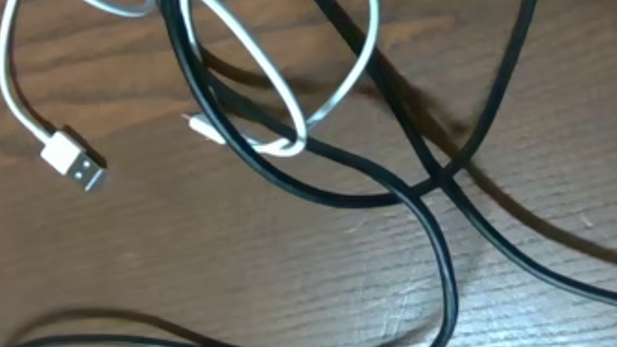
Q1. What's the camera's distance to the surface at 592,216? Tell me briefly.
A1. 19.7 centimeters, roughly.

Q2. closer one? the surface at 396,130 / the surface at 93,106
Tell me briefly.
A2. The surface at 396,130 is the nearer one.

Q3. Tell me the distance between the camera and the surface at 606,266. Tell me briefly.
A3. Around 19.6 centimeters.

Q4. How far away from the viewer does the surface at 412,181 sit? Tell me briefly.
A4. Close to 22.0 centimeters.

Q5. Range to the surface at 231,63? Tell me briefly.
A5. It's about 24.2 centimeters away.

